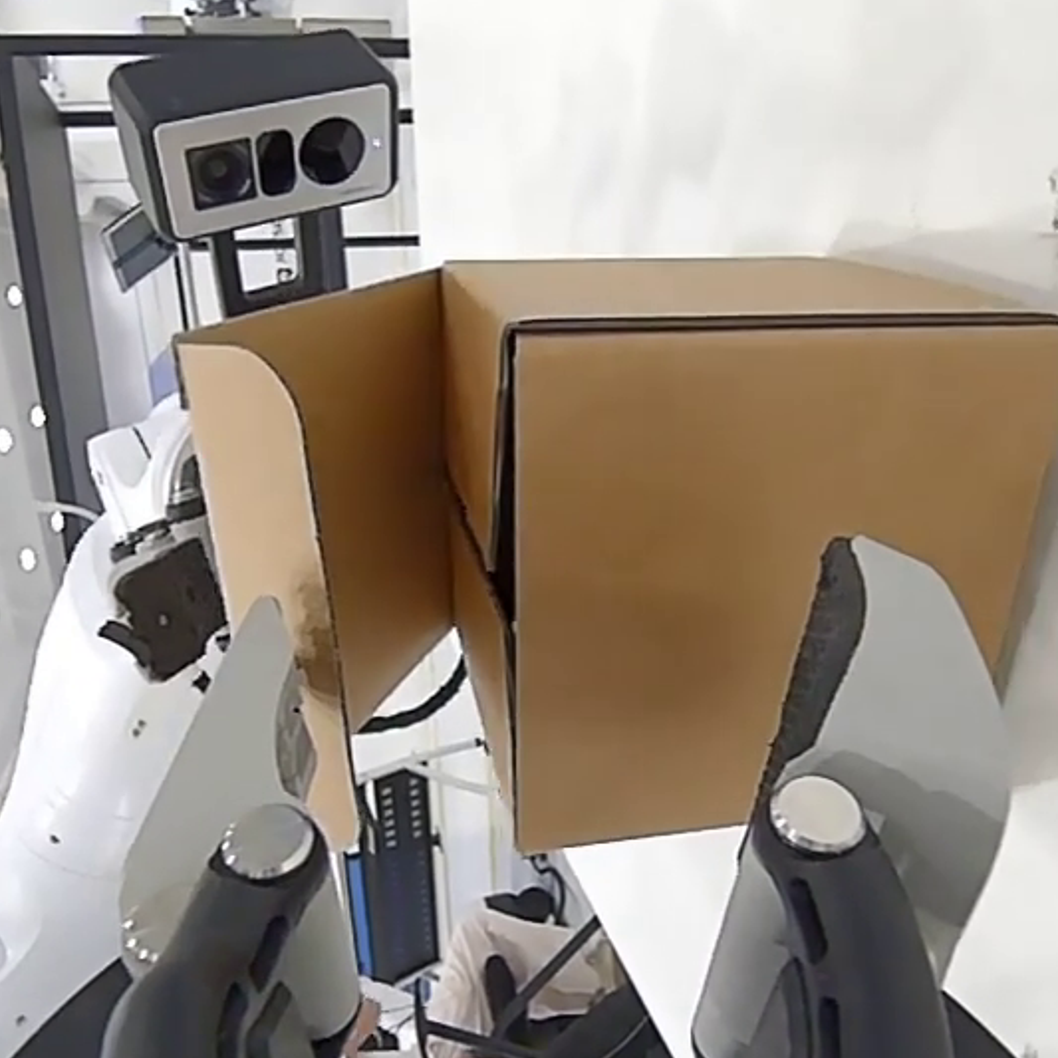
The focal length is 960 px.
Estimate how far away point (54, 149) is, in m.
1.174
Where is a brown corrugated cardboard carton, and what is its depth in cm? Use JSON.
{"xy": [606, 471], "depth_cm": 12.0}
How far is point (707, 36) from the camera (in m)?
0.234
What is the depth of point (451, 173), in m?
0.521
